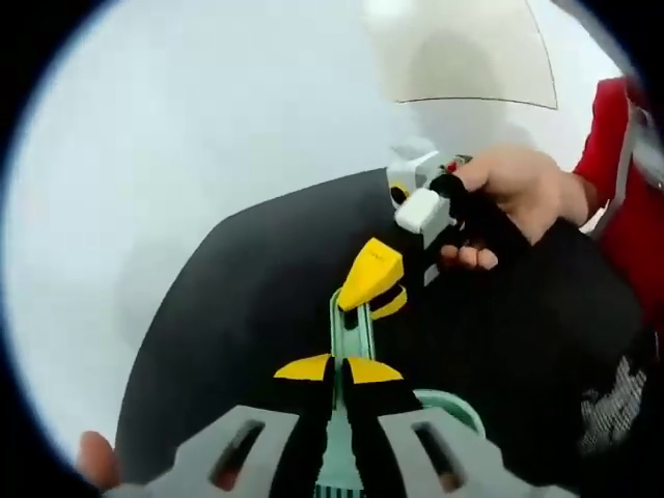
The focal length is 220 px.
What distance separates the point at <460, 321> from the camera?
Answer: 15.6 centimeters
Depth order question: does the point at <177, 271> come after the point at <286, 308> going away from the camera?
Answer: yes
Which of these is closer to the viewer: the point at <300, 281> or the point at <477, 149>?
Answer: the point at <300, 281>
